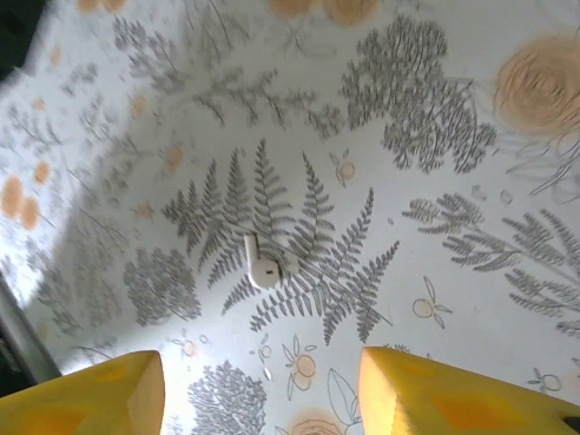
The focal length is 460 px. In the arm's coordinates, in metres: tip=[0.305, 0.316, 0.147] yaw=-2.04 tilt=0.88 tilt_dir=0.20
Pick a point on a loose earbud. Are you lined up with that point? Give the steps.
Loose earbud: at (262, 263)
Spot straight below the gripper: (440, 328)
Gap right in the picture ≈ -0.088 m
Gap up in the picture ≈ 0.032 m
Picture right, in the arm's axes = (cos(yaw), sin(yaw)) = (cos(-2.04), sin(-2.04)) = (-0.452, -0.892)
Picture up, in the arm's axes = (-sin(yaw), cos(yaw)) = (0.892, -0.452)
Move = gap right · picture right + gap up · picture up = -0.088 · (-0.452, -0.892) + 0.032 · (0.892, -0.452) = (0.068, 0.064) m
Target = tip + move = (0.305, 0.316) + (0.068, 0.064) = (0.373, 0.380) m
Length of the move = √(0.068² + 0.064²) = 0.093 m
Lined up (within 0.02 m)? 0.093 ≥ 0.02, so no
